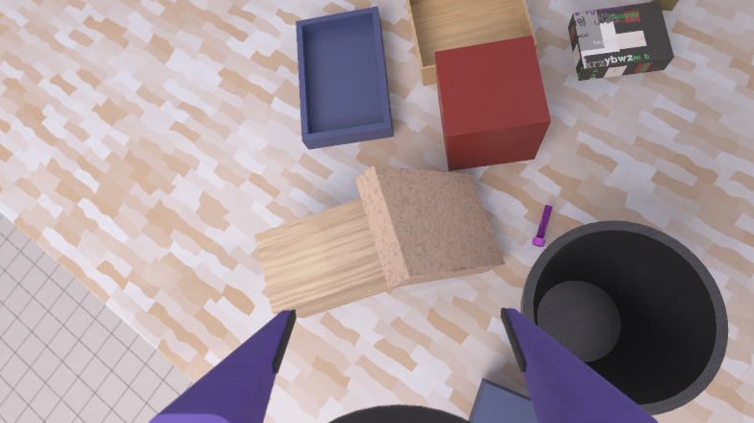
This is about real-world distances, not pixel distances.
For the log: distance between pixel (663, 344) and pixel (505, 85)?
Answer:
Approximately 6 in.
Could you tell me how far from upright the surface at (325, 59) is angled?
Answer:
Approximately 90 deg.
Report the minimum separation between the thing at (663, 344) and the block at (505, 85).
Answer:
Approximately 3 in.
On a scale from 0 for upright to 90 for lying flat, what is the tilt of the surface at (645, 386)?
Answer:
Approximately 8 deg.
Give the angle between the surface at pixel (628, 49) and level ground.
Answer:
Approximately 0 deg.
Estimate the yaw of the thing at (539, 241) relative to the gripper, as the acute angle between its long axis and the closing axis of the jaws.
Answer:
Approximately 70 deg.
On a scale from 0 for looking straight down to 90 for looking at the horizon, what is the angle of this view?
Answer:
Approximately 18 deg.
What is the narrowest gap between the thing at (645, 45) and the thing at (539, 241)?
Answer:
Approximately 4 in.
